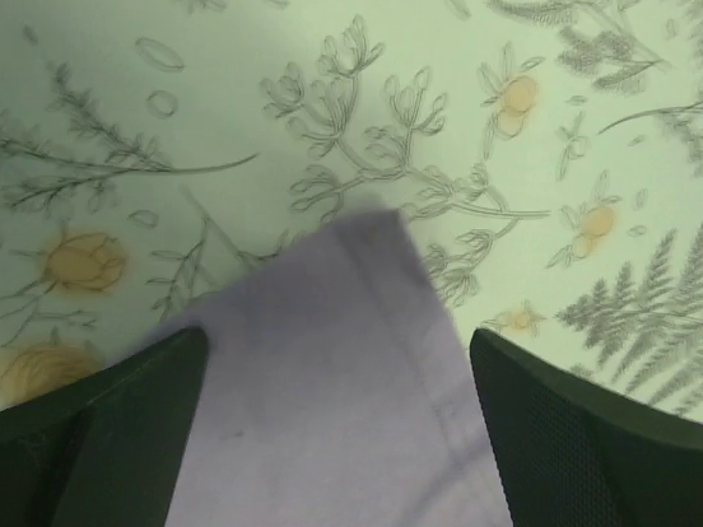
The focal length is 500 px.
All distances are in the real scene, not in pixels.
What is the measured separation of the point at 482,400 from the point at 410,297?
4.3 cm

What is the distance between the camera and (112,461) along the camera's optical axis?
0.089 m

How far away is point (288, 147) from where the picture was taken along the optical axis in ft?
0.450

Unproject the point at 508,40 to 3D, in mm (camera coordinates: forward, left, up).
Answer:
(144, -45, 64)

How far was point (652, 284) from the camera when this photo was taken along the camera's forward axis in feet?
0.647

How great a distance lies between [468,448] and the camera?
0.202 meters

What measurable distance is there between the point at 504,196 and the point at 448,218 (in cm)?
2.0

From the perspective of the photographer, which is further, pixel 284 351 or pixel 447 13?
pixel 284 351

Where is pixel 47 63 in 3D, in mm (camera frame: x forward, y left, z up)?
(114, 70, 47)

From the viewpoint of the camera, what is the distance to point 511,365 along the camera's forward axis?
4.47 inches

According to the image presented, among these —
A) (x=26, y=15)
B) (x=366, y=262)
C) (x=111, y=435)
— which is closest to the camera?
(x=111, y=435)

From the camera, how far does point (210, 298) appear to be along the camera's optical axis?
0.147 meters

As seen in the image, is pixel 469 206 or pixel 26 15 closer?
pixel 26 15

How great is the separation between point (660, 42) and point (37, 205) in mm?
187

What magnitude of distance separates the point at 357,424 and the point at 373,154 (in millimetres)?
97

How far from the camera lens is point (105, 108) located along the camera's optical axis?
12.1 centimetres

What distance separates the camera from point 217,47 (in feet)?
0.405

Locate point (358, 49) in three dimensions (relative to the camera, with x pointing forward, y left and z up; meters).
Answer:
(0.133, -0.002, 0.057)

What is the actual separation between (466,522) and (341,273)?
0.460ft

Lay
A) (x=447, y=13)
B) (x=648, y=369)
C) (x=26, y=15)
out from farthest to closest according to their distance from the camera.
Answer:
(x=648, y=369)
(x=447, y=13)
(x=26, y=15)

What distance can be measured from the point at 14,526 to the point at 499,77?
151 mm

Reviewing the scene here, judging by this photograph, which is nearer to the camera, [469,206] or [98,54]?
[98,54]

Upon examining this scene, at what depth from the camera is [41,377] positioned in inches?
5.52
